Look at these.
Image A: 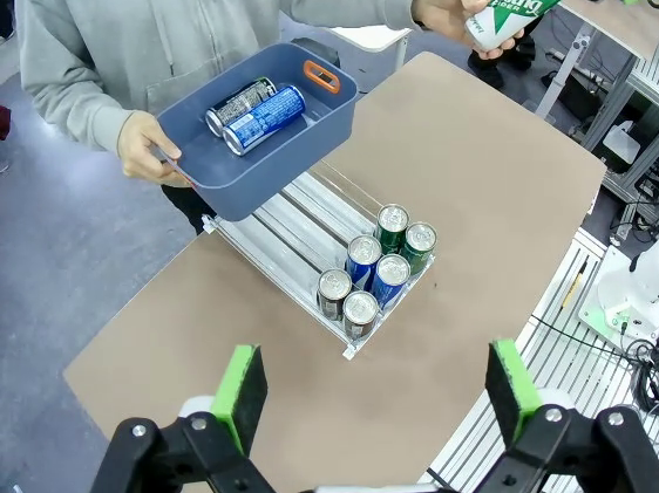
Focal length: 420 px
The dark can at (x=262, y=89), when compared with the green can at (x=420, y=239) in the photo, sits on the left.
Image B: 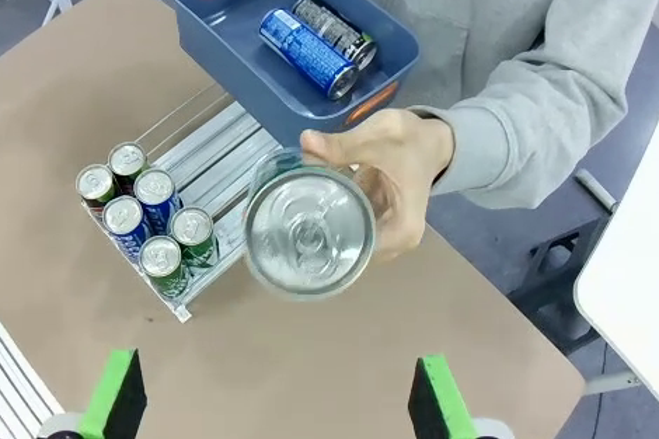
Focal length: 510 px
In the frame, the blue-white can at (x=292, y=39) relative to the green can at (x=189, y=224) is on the right.
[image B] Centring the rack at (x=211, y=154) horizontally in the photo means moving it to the right.
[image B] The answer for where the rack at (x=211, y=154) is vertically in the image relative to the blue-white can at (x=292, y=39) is down.
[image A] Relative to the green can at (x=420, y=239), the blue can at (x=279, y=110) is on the left in the image.
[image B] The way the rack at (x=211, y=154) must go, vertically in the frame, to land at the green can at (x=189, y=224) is down.
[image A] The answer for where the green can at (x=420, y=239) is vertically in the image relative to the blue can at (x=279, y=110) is down.
